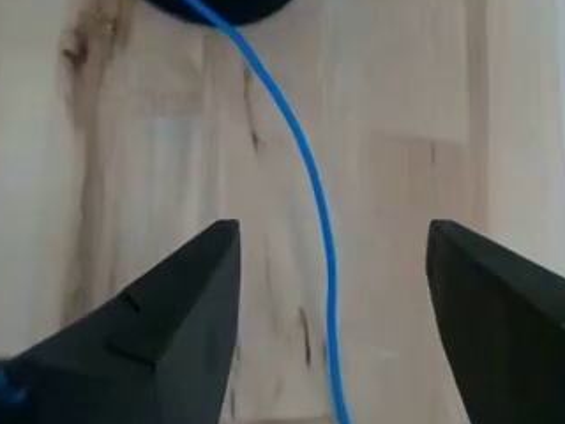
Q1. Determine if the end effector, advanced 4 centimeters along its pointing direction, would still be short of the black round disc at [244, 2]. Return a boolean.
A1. true

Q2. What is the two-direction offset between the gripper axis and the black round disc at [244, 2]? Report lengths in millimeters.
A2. 23 millimeters to the left / 38 millimeters up

